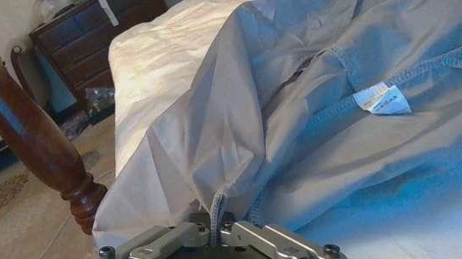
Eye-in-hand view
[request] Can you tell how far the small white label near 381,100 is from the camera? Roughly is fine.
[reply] Close to 252 mm.
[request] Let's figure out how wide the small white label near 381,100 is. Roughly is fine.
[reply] Approximately 25 mm.
